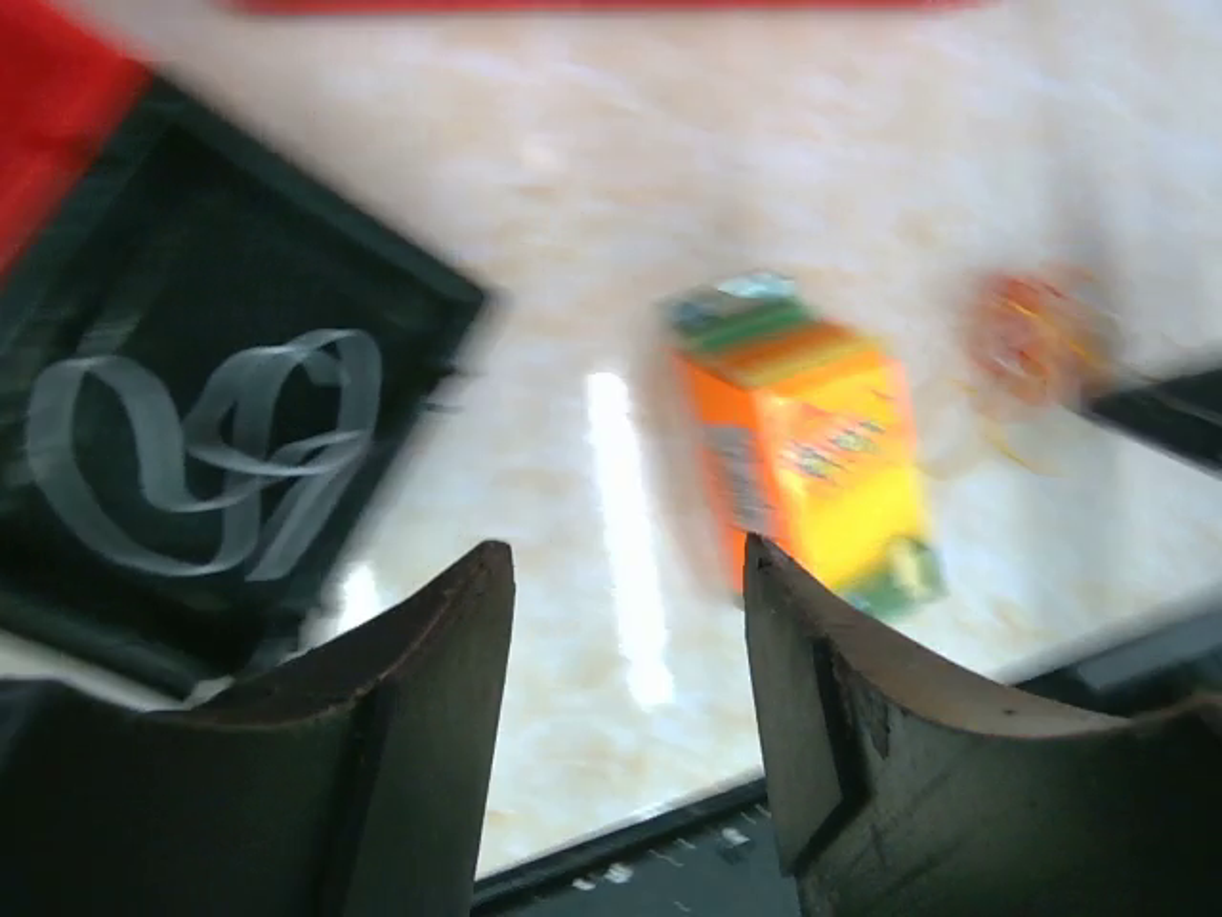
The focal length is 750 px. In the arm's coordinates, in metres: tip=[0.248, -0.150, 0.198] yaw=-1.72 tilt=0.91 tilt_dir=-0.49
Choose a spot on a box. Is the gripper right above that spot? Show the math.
Box: at (799, 400)
Spot straight below the gripper: (460, 490)
Error right in the image ≈ 0.126 m
Error up in the image ≈ 0.037 m
Image right, in the arm's axes = (cos(yaw), sin(yaw)) = (cos(-1.72), sin(-1.72)) = (-0.149, -0.989)
Image up, in the arm's axes = (-sin(yaw), cos(yaw)) = (0.989, -0.149)
Move = error right * image right + error up * image up = 0.126 * (-0.149, -0.989) + 0.037 * (0.989, -0.149) = (0.018, -0.130) m
Target = tip + move = (0.248, -0.150) + (0.018, -0.130) = (0.266, -0.280) m
Length of the move = sqrt(0.018^2 + (-0.130)^2) = 0.131 m
Lined up (within 0.02 m)? 0.131 >= 0.02, so no
